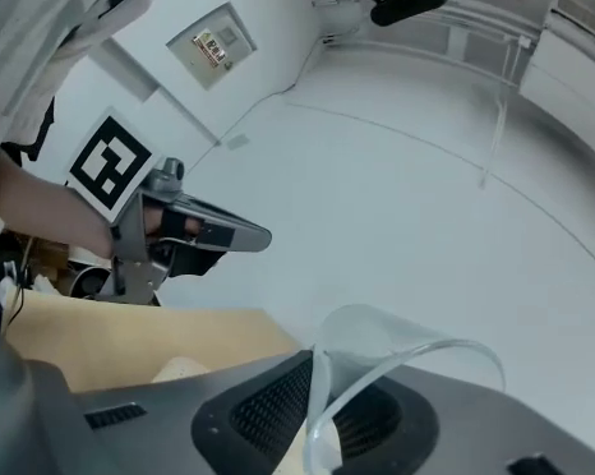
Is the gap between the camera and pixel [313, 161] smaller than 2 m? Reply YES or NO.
YES.
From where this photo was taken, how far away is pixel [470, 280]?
0.694 m.
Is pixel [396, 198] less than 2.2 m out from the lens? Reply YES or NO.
YES.
